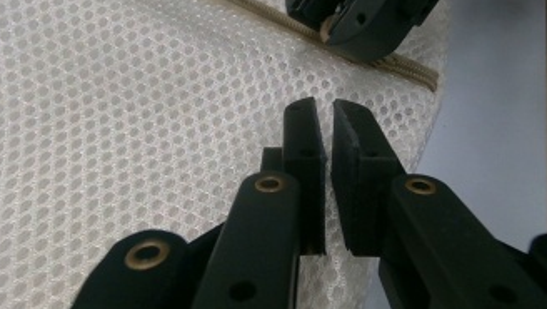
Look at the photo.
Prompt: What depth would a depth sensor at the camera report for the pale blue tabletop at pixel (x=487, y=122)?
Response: 122mm.

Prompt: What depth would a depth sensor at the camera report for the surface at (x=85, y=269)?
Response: 91mm.

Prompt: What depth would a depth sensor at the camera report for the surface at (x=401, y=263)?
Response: 65mm.

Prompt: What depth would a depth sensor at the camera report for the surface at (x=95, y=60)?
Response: 115mm.

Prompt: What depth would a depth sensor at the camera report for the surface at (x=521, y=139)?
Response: 119mm.

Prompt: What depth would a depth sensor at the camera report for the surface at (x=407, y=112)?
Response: 113mm.

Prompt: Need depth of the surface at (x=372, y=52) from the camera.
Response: 103mm.

